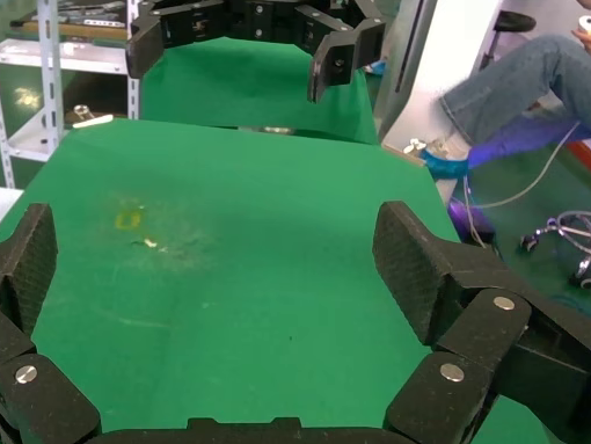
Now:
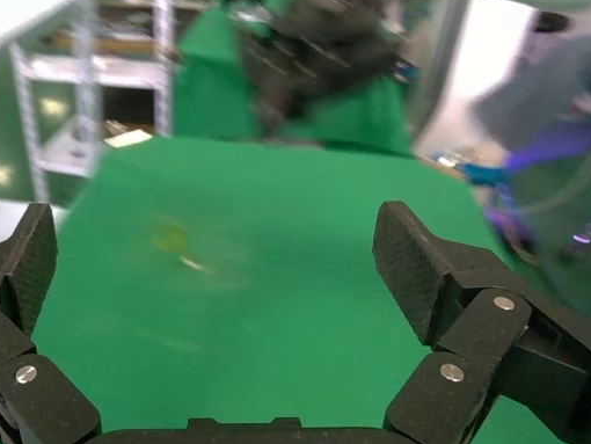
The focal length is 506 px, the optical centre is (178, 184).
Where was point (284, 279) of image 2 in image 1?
[245, 260]
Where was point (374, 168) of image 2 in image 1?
[339, 154]
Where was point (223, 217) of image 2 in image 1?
[186, 199]
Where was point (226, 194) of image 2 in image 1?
[191, 176]
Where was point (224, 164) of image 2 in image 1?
[190, 147]
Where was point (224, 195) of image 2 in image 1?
[189, 177]
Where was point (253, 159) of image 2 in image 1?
[219, 143]
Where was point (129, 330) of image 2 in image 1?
[86, 309]
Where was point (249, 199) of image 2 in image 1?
[214, 182]
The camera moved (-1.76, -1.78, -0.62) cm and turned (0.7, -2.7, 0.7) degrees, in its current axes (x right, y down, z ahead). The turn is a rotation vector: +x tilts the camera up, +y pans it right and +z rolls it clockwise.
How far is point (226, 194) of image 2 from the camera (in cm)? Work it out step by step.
Same point in image 1: (191, 176)
Lens distortion: small
Without the rotation = (191, 176) rotated by (-0.7, 2.7, -0.7) degrees = (215, 182)
Parallax in y = 182 - 194 = -12 px
Pixels from centre = 182 - 184 = -2 px
Depth = (focal length × move down - pixels from centre × move ahead) / parallax = (506 × (-1.78) - (-2) × (-0.62)) / (-12) = (-900.68 - 1.24) / (-12) = -901.92 / (-12) = 75.2 cm
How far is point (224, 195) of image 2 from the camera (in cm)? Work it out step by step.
Same point in image 1: (189, 177)
Lens distortion: small
Without the rotation = (189, 177) rotated by (-0.7, 2.7, -0.7) degrees = (213, 183)
Parallax in y = 183 - 195 = -12 px
Pixels from centre = 183 - 184 = -1 px
Depth = (focal length × move down - pixels from centre × move ahead) / parallax = (506 × (-1.78) - (-1) × (-0.62)) / (-12) = (-900.68 - 0.62) / (-12) = -901.3 / (-12) = 75.1 cm
